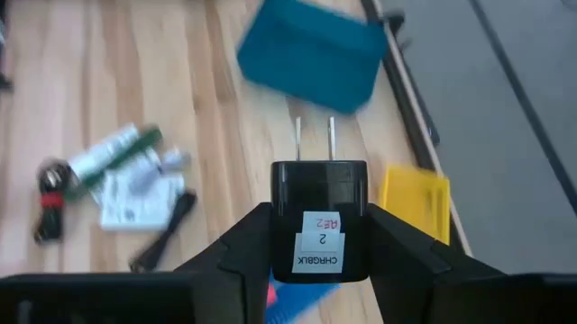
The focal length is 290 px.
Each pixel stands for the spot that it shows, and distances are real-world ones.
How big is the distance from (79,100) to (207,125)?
230mm

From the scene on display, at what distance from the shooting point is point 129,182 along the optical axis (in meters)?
0.453

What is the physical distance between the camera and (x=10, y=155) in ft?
1.546

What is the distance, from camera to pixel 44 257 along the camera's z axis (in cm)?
43.1

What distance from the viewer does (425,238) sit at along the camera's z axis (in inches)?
3.00

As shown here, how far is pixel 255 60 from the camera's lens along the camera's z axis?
0.588 metres

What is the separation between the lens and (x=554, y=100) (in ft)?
5.695

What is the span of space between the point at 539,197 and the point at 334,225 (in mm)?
1923

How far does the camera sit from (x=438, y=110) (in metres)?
1.609

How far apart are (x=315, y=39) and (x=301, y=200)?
605 millimetres

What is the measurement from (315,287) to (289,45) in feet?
1.542

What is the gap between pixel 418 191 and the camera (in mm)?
530

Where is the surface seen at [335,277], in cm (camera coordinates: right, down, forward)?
(1.4, 3.6, 9.2)

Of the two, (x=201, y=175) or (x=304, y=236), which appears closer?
(x=304, y=236)

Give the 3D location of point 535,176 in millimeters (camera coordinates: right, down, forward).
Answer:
(1310, 69, 1547)

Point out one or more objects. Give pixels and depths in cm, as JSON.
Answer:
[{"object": "black charger plug", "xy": [319, 220], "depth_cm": 9.1}]

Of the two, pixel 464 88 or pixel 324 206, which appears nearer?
pixel 324 206

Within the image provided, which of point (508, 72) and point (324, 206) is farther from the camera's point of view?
point (508, 72)
